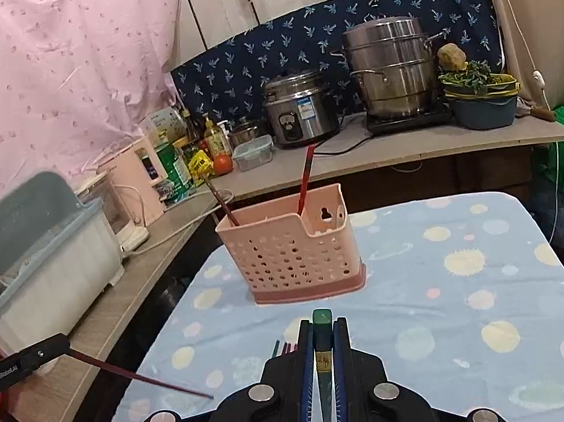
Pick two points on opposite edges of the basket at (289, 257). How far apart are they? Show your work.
Real size ≈ 15.8 cm
Edges: (277, 199), (304, 300)
Apparent size = √((304 − 277)² + (300 − 199)²) = 105 px
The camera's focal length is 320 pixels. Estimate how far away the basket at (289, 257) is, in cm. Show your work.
Distance = focal length × real size ÷ apparent size = 320 × 15.8 ÷ 105 = 48.2 cm
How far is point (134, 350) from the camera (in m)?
0.78
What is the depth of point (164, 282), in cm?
78.5
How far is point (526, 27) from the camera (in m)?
0.77
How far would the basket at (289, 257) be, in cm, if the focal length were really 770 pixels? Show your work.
Distance = focal length × real size ÷ apparent size = 770 × 15.8 ÷ 105 = 115.9 cm
